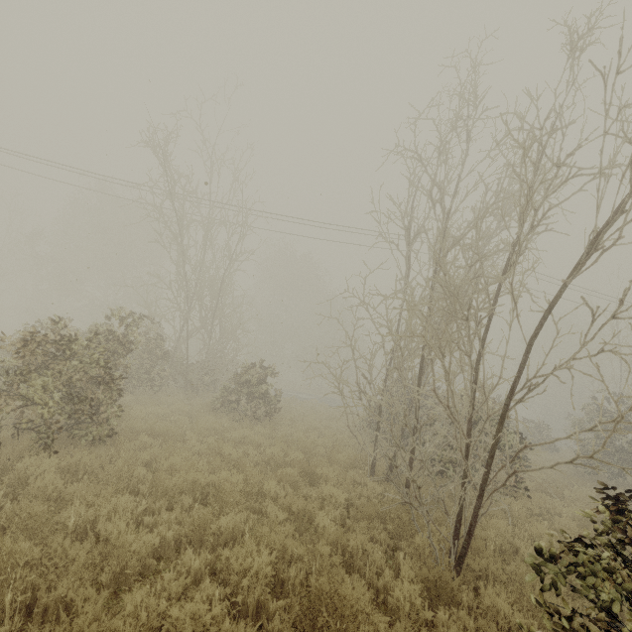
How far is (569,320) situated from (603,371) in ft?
38.3

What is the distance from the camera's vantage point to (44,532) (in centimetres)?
417

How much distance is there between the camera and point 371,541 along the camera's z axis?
6116mm

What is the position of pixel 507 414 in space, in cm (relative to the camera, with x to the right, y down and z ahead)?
(282, 145, 468)

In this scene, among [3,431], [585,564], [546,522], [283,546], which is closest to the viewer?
[585,564]

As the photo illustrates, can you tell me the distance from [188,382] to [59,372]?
41.0ft

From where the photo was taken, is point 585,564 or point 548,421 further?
point 548,421

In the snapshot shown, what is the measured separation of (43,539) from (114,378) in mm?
3610

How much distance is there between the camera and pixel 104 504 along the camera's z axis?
480 centimetres

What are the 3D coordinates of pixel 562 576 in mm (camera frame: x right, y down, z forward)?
(2474, 2628, 3183)

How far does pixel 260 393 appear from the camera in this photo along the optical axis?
545 inches

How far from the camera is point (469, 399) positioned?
5.57 m

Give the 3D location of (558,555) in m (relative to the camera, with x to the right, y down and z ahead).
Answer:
(2.53, 2.50, 3.30)

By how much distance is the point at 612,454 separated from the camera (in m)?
13.8

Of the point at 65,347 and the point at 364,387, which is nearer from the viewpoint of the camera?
the point at 65,347

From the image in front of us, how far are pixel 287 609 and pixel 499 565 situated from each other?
375 cm

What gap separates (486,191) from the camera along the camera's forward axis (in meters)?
7.83

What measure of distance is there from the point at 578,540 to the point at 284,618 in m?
3.54

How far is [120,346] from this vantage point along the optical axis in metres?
9.08

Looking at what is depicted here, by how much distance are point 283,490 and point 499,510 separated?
5.42 metres

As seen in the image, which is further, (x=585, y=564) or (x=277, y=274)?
(x=277, y=274)

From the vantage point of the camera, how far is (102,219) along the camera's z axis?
33432 millimetres

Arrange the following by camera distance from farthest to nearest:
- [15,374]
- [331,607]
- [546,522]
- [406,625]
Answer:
1. [546,522]
2. [15,374]
3. [406,625]
4. [331,607]
